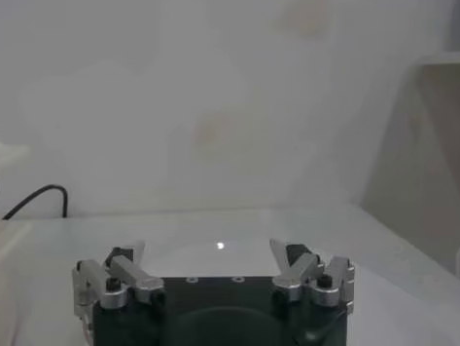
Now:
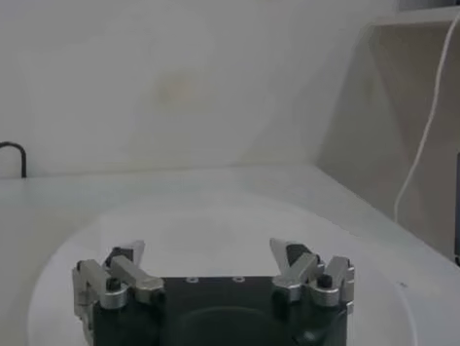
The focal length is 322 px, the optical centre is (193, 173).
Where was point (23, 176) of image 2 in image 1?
[64, 217]
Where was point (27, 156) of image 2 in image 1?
[69, 197]
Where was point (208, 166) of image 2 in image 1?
[247, 207]
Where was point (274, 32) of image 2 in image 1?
[316, 75]
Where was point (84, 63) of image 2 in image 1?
[127, 108]
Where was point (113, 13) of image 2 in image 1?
[156, 60]
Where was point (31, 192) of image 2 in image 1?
[71, 231]
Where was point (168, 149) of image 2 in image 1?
[207, 191]
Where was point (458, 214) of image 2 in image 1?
out of view
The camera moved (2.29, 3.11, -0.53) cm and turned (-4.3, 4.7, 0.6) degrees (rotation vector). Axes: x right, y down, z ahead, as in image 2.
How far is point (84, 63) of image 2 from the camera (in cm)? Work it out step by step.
In image 1: (127, 108)
Lens distortion: small
Without the rotation = (127, 108) rotated by (4.3, -4.7, -0.6) degrees = (97, 82)
Parallax in y = 82 - 63 = 19 px
Pixels from centre = 82 - 173 = -91 px
Depth = (focal length * move down - pixels from centre * move ahead) / parallax = (322 * 3.11 - (-91) * (-0.53)) / 19 = (1001.42 - 48.23) / 19 = 953.19 / 19 = 50.2 cm
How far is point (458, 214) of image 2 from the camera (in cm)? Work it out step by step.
In image 1: out of view, so can't triangulate
Estimated depth ~ 38.5 cm
